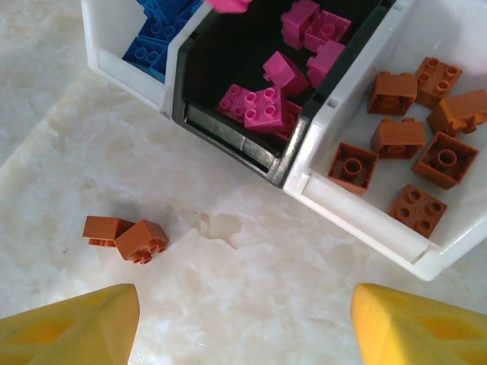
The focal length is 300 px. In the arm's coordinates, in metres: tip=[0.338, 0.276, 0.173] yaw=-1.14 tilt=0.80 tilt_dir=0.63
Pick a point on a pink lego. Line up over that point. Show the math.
Pink lego: at (320, 64)
Spot straight below the gripper: (283, 291)
Error right in the image ≈ 0.044 m
Error up in the image ≈ 0.184 m
Image right, in the arm's axes = (cos(yaw), sin(yaw)) = (cos(-1.14), sin(-1.14)) = (0.418, -0.909)
Image up, in the arm's axes = (-sin(yaw), cos(yaw)) = (0.909, 0.418)
Move = error right × image right + error up × image up = 0.044 × (0.418, -0.909) + 0.184 × (0.909, 0.418) = (0.186, 0.037) m
Goal = tip + move = (0.338, 0.276) + (0.186, 0.037) = (0.524, 0.313) m
Length of the move = √(0.186² + 0.037²) = 0.190 m
Lined up before the move (within 0.02 m)? 0.190 ≥ 0.02, so no
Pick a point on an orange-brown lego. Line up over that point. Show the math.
Orange-brown lego: at (447, 160)
Spot straight below the gripper: (283, 291)
Error right in the image ≈ 0.133 m
Error up in the image ≈ 0.096 m
Image right, in the arm's axes = (cos(yaw), sin(yaw)) = (cos(-1.14), sin(-1.14)) = (0.418, -0.909)
Image up, in the arm's axes = (-sin(yaw), cos(yaw)) = (0.909, 0.418)
Move = error right × image right + error up × image up = 0.133 × (0.418, -0.909) + 0.096 × (0.909, 0.418) = (0.143, -0.081) m
Goal = tip + move = (0.338, 0.276) + (0.143, -0.081) = (0.481, 0.195) m
Length of the move = √(0.143² + (-0.081)²) = 0.164 m
Lined up before the move (within 0.02 m)? 0.164 ≥ 0.02, so no
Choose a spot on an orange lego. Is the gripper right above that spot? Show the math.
Orange lego: at (394, 91)
Spot straight below the gripper: (283, 291)
Error right in the image ≈ 0.099 m
Error up in the image ≈ 0.150 m
Image right, in the arm's axes = (cos(yaw), sin(yaw)) = (cos(-1.14), sin(-1.14)) = (0.418, -0.909)
Image up, in the arm's axes = (-sin(yaw), cos(yaw)) = (0.909, 0.418)
Move = error right × image right + error up × image up = 0.099 × (0.418, -0.909) + 0.150 × (0.909, 0.418) = (0.178, -0.027) m
Goal = tip + move = (0.338, 0.276) + (0.178, -0.027) = (0.516, 0.249) m
Length of the move = √(0.178² + (-0.027)²) = 0.180 m
Lined up (within 0.02 m)? 0.180 ≥ 0.02, so no
